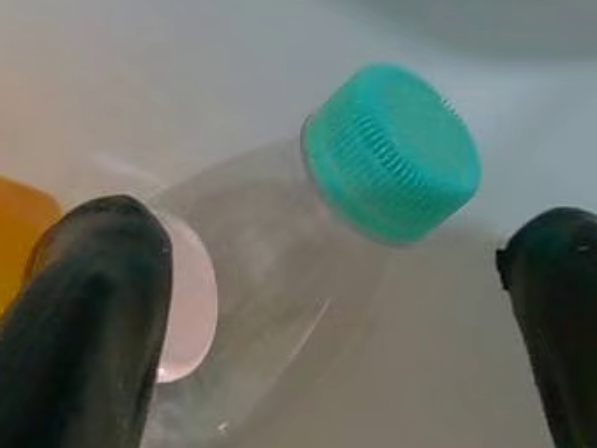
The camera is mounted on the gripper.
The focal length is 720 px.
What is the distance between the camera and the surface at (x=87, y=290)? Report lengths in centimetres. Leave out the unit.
7.3
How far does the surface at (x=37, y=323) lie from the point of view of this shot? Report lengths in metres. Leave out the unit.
0.066
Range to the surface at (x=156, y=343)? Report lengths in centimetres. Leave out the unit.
8.4
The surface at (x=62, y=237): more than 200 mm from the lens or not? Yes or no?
no
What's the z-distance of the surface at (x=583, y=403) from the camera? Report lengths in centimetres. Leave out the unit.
7.9
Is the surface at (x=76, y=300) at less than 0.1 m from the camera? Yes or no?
yes
